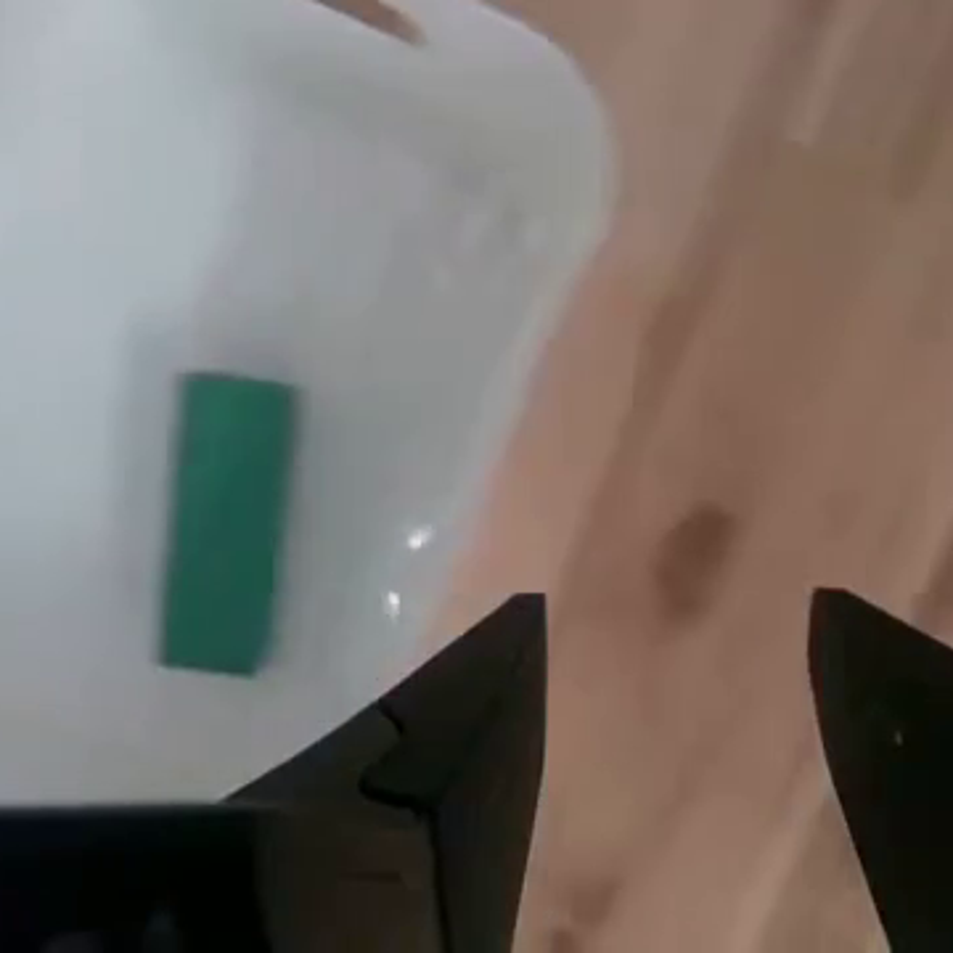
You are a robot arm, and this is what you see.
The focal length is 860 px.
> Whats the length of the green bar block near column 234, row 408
7.7 cm.
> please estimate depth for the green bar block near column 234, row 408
21.4 cm.
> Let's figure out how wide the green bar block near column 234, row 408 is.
2.8 cm.
